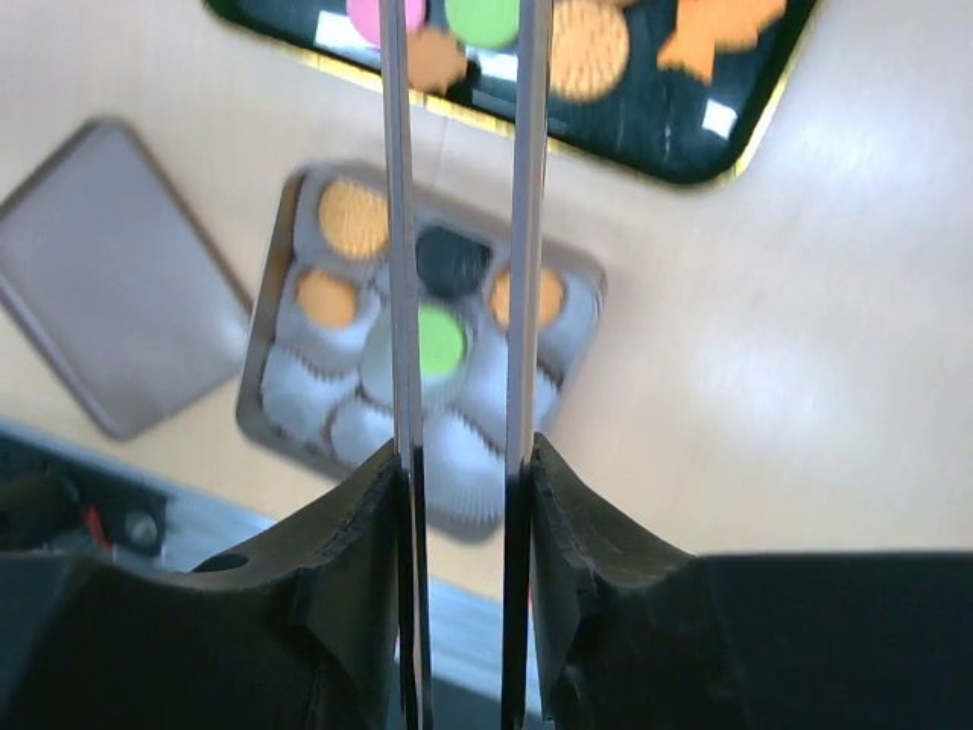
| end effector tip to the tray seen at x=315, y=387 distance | 263 millimetres |
